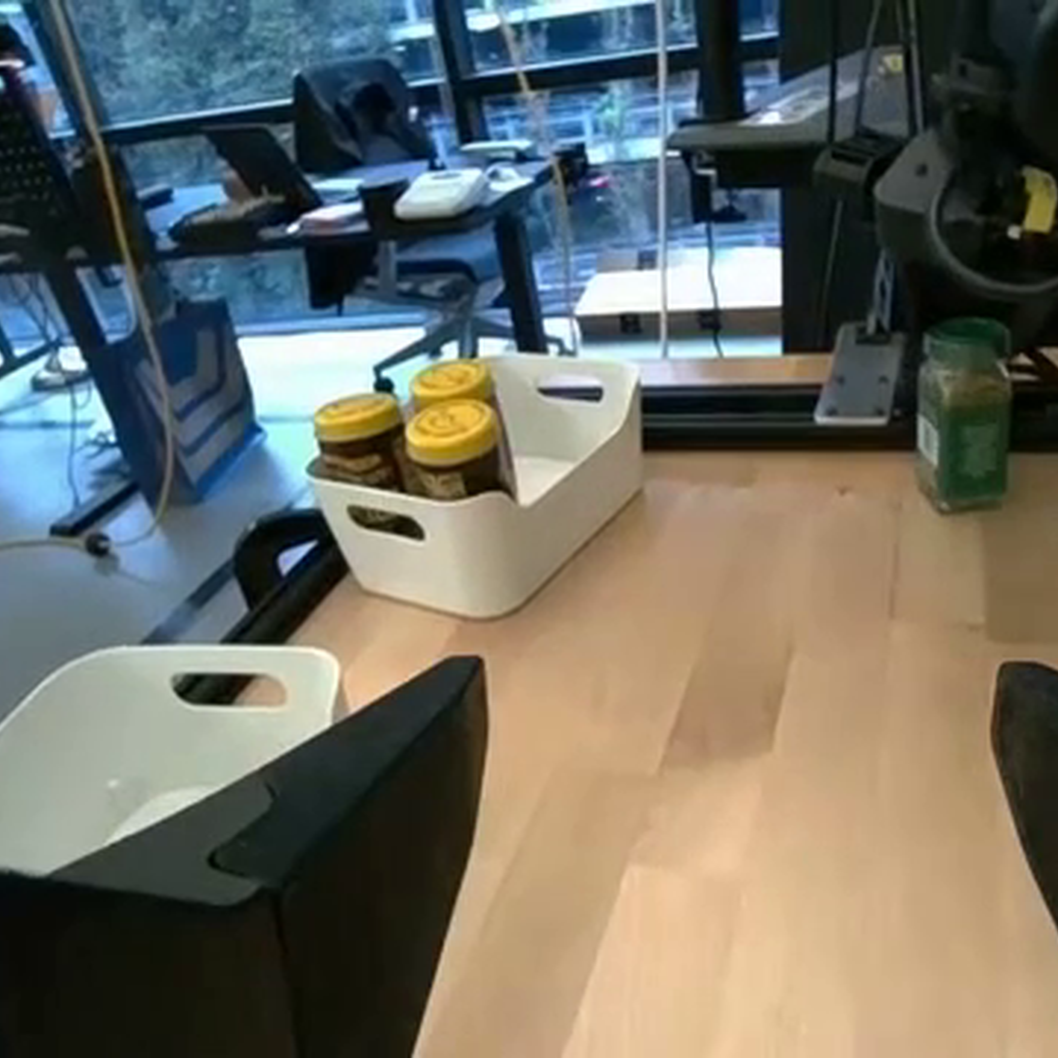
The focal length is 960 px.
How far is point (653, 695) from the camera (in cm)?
46.6
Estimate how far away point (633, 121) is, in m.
3.284
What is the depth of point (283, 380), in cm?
335.4
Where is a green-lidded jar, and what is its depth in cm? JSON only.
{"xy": [962, 424], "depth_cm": 53.6}
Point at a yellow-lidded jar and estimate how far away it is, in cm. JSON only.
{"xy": [454, 436], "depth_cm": 49.6}
